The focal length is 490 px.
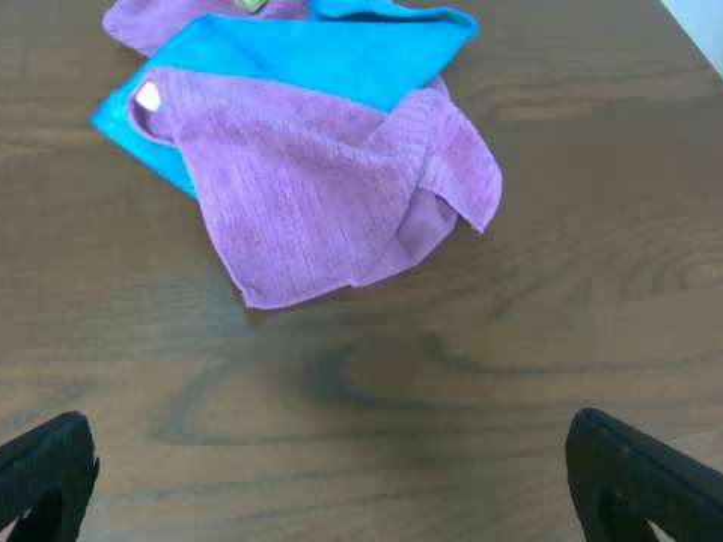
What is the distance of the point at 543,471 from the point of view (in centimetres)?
30.2

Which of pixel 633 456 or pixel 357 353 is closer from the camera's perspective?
pixel 633 456

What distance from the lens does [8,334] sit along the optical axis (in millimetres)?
275

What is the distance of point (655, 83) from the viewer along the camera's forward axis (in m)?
0.503

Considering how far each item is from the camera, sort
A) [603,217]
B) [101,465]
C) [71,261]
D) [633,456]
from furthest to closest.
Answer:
[603,217]
[71,261]
[101,465]
[633,456]

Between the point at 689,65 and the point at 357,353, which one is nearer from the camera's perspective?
the point at 357,353

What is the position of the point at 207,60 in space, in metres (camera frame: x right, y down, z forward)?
(-0.120, -0.163, 0.369)

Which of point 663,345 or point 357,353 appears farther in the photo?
point 663,345

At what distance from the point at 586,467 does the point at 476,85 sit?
1.379 ft

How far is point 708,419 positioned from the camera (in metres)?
0.340

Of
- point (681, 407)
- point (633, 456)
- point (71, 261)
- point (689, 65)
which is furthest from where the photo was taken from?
point (689, 65)

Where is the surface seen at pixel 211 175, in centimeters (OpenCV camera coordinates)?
(-10.5, -6.7, 33.3)

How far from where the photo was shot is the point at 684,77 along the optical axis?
20.29 inches

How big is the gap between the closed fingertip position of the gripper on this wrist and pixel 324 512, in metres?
0.199

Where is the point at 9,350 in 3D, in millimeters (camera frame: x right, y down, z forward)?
(-209, 47, 272)

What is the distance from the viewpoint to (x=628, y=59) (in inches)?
20.26

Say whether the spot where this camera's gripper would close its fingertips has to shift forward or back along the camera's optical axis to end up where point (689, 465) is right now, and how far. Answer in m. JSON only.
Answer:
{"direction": "back", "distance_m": 0.021}

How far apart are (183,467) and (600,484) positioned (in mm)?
235

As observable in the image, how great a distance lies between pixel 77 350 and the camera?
0.280 m

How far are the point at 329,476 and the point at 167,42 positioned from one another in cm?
34.2

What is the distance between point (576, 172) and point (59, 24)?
1.504 ft

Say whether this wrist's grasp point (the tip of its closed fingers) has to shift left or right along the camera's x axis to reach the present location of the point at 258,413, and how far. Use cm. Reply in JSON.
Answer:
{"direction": "left", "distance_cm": 5.3}

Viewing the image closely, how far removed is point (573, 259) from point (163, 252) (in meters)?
0.298

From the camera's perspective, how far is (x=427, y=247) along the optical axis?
347 millimetres

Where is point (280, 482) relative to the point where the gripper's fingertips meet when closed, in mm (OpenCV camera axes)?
(-37, 84, 175)

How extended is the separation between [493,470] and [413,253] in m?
0.145

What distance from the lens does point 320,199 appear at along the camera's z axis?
0.334 m
